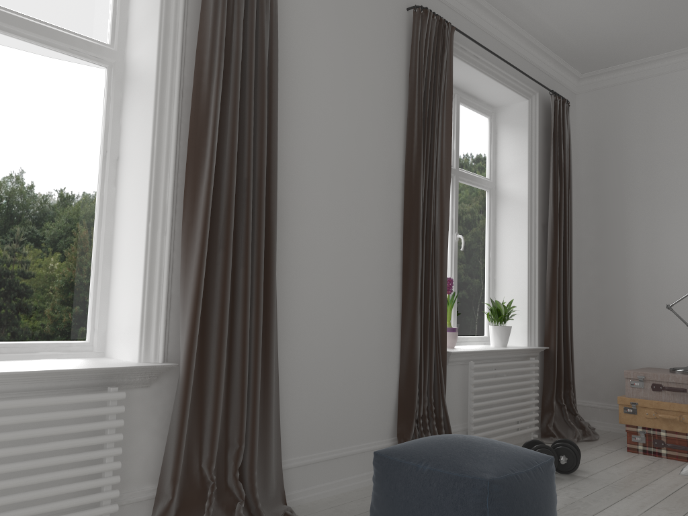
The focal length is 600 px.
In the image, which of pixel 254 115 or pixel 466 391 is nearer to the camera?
pixel 254 115

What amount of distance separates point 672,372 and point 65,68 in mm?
4070

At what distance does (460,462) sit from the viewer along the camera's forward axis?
2.08 metres

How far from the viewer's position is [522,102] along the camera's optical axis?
4748 mm

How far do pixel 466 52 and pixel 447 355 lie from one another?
2029mm

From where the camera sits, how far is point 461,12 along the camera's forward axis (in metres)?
3.95

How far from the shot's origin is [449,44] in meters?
3.71

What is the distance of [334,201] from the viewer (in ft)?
9.95

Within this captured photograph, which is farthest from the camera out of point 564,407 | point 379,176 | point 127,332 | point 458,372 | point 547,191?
point 547,191

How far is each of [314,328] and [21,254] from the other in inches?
51.2

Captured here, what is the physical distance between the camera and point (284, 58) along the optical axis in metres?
2.83

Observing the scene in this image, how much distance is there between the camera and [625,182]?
16.2 ft

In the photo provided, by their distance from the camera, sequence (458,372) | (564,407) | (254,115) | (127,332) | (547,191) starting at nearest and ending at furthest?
(127,332), (254,115), (458,372), (564,407), (547,191)

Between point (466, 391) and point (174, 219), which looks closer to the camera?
point (174, 219)

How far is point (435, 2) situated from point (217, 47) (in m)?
1.89

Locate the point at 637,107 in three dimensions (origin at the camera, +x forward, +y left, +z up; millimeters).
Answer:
(4935, -2429, 1249)

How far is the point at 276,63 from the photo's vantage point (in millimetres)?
2630

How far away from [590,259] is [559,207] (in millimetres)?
694

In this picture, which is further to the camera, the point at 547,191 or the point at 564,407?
the point at 547,191

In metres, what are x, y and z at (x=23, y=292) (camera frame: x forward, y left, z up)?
(2.29, 1.23, -0.13)

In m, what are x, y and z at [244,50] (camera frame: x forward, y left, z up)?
(2.54, 0.42, 0.89)

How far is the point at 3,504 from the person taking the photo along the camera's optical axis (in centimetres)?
179

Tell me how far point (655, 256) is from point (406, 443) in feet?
11.0
